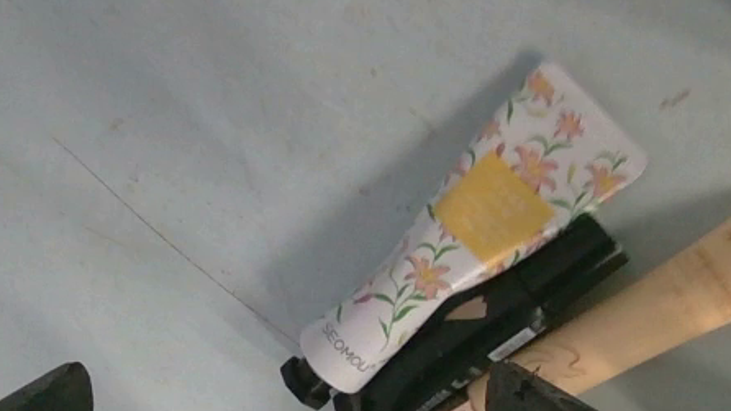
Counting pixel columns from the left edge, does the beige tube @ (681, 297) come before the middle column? no
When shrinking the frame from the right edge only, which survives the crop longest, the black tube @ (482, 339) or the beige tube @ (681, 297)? the black tube
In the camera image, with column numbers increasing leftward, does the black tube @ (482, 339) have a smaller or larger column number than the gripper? smaller
